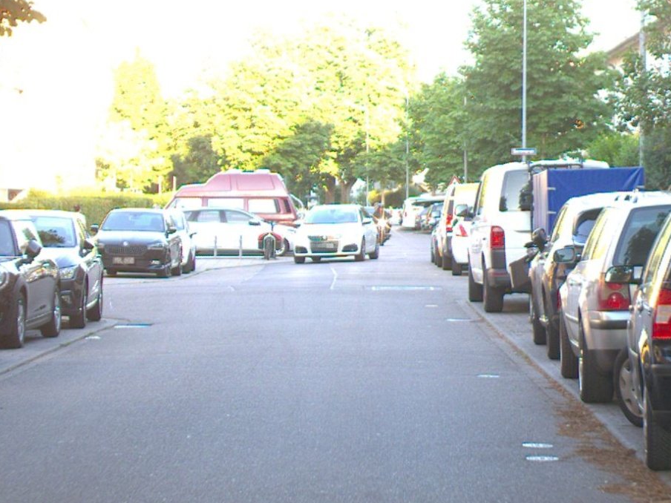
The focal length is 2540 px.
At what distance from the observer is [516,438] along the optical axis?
16.1 metres

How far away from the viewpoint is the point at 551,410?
59.8 ft

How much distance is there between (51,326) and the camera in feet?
89.6

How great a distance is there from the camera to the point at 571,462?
1463 cm

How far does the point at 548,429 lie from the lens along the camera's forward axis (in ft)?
54.7

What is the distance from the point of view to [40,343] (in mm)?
26470

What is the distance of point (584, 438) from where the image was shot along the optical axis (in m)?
16.1

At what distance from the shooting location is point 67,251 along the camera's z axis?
28640mm

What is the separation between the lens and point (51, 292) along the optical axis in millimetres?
26969
